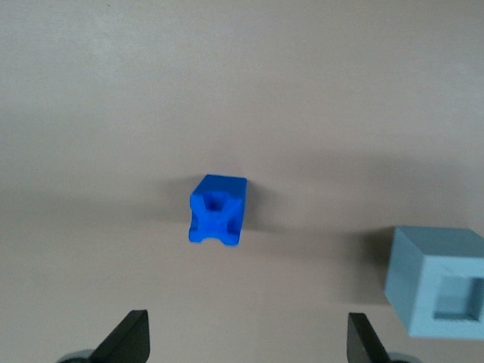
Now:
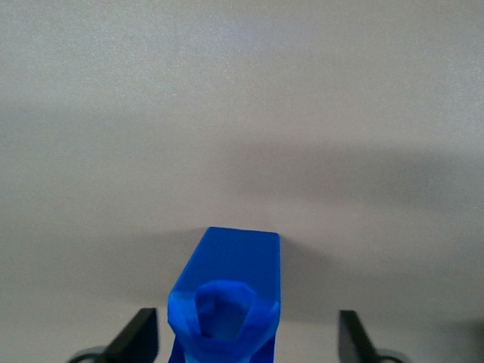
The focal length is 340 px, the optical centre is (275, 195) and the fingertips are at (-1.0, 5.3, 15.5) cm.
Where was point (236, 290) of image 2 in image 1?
[221, 196]
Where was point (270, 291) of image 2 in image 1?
[239, 196]
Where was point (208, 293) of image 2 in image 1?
[208, 196]
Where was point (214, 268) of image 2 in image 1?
[210, 188]
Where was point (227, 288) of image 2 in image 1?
[217, 195]
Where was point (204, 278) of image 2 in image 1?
[205, 190]
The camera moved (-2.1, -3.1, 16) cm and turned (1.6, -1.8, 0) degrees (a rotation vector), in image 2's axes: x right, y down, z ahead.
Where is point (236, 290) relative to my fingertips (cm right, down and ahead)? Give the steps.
Same point in image 1: (221, 196)
Lens distortion: small
Corrected for the turn = (221, 196) rotated by (-1.6, 1.8, 0) degrees = (232, 205)
Disparity in y = 205 − 290 = -85 px
Pixels from centre = 205 − 195 = 10 px
Depth = (focal length × move down − pixels from centre × move ahead) / disparity = (340 × (-3.1) − 10 × 16) / (-85) = (-1054 − 160) / (-85) = -1214 / (-85) = 14.3 cm
Right of the camera = (x − centre x) × depth / focal length = (236 − 275) × 14.3 / 340 = -1.6 cm
Down from the camera = (y − centre y) × depth / focal length = (290 − 195) × 14.3 / 340 = 4.0 cm
From the fingertips = (right, down, depth) − fingertips = (-1.6, 4.0, 14.3) − (-1.0, 5.3, 15.5) = (-0.6, -1.3, -1.2) cm
If I closed now, would that point be between the fingertips? maybe
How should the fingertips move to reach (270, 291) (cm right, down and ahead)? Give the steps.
Same point in image 1: (239, 196)
Lens distortion: small
Corrected for the turn = (239, 196) rotated by (-1.6, 1.8, 0) degrees = (250, 205)
Disparity in y = 205 − 291 = -86 px
Pixels from centre = 205 − 195 = 10 px
Depth = (focal length × move down − pixels from centre × move ahead) / disparity = (340 × (-3.1) − 10 × 16) / (-86) = (-1054 − 160) / (-86) = -1214 / (-86) = 14.1 cm
Right of the camera = (x − centre x) × depth / focal length = (270 − 275) × 14.1 / 340 = -0.2 cm
Down from the camera = (y − centre y) × depth / focal length = (291 − 195) × 14.1 / 340 = 4.0 cm
From the fingertips = (right, down, depth) − fingertips = (-0.2, 4.0, 14.1) − (-1.0, 5.3, 15.5) = (0.8, -1.3, -1.4) cm
If I closed now, would that point be between the fingertips? maybe
